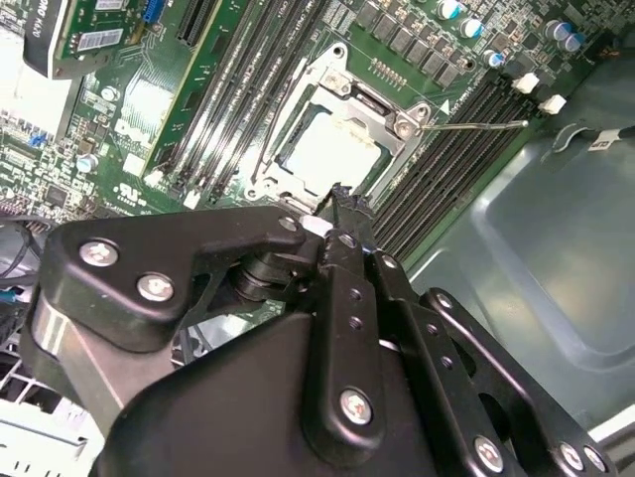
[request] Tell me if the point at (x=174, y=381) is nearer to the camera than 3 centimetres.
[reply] no
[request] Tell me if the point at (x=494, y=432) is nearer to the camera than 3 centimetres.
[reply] no
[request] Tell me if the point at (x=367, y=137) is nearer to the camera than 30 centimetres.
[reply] yes
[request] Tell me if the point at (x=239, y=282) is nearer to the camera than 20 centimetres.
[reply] yes
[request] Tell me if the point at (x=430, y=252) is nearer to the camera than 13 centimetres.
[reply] no
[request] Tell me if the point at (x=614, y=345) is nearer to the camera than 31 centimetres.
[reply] yes
